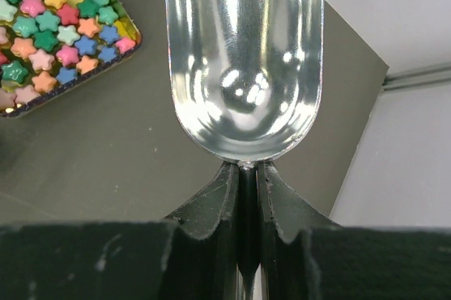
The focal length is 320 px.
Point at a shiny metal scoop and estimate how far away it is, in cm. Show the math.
Position in the image: (245, 2)
Endpoints: (168, 41), (321, 41)
Size in the image = 321 - 168 = 153 px
True size ≈ 6.3 cm
Depth = focal length * true size / size in the image = 320 * 6.3 / 153 = 13.2 cm
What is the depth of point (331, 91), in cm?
59.3
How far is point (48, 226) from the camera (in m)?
0.033
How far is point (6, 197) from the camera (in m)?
0.344
